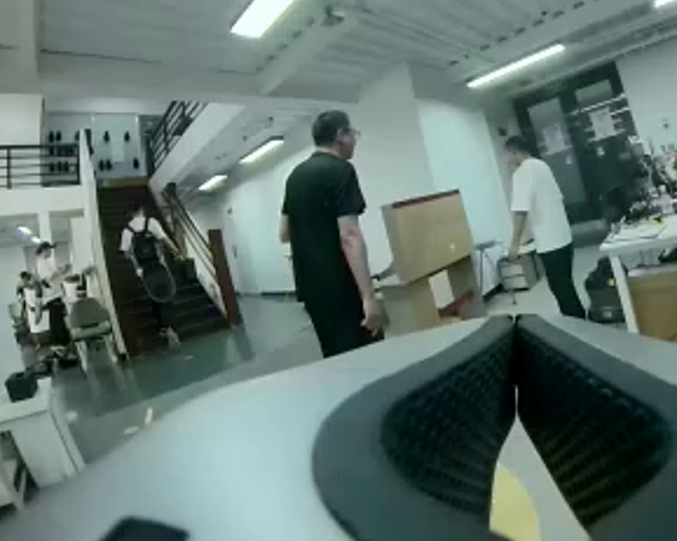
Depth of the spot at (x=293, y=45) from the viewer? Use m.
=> 2.832 metres
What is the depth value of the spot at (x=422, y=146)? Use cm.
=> 349.8 centimetres
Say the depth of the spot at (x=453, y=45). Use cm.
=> 314.4 centimetres
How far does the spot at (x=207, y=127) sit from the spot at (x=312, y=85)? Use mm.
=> 1558 millimetres
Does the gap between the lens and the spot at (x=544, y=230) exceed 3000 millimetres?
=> no
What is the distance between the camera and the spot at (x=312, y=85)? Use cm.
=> 373.2 centimetres
